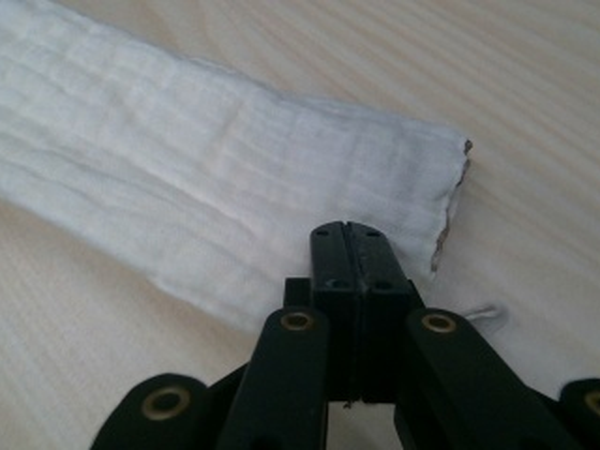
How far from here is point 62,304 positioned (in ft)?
0.398

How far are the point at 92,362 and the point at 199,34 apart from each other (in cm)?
12.1

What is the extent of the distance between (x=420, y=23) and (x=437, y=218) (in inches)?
3.66

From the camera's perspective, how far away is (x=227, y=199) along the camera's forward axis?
0.358ft

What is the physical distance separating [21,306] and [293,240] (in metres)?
0.087

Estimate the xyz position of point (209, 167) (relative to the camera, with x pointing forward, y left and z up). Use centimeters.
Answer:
(11.4, 2.5, 1.6)

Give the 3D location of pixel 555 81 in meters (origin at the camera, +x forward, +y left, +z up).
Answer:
(0.141, -0.090, 0.050)

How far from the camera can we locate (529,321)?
114 millimetres

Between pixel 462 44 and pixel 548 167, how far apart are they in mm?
56

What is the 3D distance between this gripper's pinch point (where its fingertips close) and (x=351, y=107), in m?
0.042

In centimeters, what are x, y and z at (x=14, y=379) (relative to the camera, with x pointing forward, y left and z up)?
(11.4, 8.0, -4.4)

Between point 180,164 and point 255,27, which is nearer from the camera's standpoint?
point 180,164

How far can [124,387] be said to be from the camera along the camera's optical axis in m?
0.112

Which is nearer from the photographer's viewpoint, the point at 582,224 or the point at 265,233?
the point at 265,233

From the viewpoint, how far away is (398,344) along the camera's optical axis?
0.074m

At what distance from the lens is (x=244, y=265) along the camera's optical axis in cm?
9.8

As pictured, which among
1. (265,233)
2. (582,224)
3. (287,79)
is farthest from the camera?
(287,79)

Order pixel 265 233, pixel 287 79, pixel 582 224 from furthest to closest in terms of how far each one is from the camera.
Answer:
1. pixel 287 79
2. pixel 582 224
3. pixel 265 233

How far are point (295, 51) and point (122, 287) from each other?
0.334ft

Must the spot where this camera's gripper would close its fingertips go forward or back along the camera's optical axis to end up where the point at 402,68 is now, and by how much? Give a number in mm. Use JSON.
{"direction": "forward", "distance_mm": 34}

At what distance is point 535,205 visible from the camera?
0.412ft

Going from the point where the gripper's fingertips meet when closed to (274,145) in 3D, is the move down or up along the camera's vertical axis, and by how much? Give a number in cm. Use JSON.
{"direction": "up", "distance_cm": 2.9}

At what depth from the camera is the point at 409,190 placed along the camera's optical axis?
101 millimetres

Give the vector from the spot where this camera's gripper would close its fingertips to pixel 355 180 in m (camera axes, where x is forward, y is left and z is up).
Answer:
(-0.009, -0.004, 0.018)

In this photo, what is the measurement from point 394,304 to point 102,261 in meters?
0.086

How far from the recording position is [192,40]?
0.155 meters

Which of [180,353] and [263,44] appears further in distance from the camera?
[263,44]
